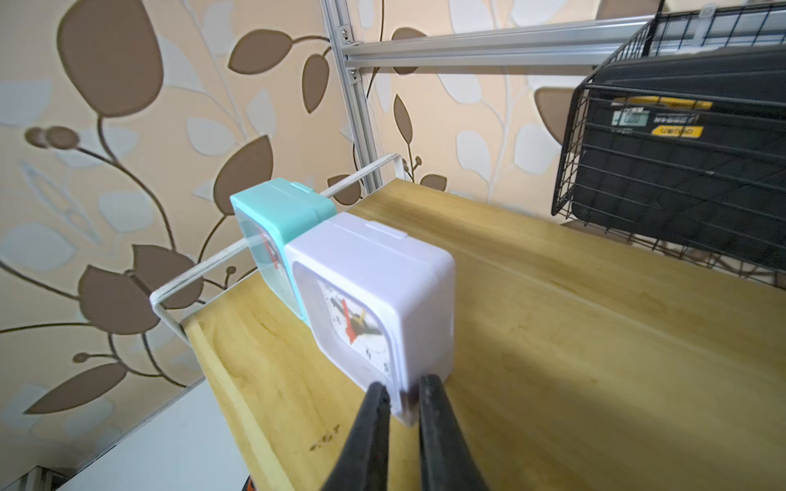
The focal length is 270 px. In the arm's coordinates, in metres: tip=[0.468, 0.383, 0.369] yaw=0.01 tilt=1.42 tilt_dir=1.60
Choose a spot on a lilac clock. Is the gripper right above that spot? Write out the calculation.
Lilac clock: at (382, 272)
Where the gripper would land: (401, 397)
Gap right in the image ≈ 0.000 m
Gap up in the image ≈ 0.018 m
Image right, in the arm's axes = (cos(yaw), sin(yaw)) = (cos(0.01), sin(0.01)) = (1.000, 0.010)
Image up, in the arm's axes = (-sin(yaw), cos(yaw)) = (-0.010, 1.000)
Move = gap right × image right + gap up × image up = 0.000 × (1.000, 0.010) + 0.018 × (-0.010, 1.000) = (0.000, 0.018) m
Target = tip + move = (0.468, 0.383) + (0.000, 0.018) = (0.468, 0.401) m
Length of the move = √(0.000² + 0.018²) = 0.018 m
Lined up (within 0.02 m)? 0.018 < 0.02, so yes
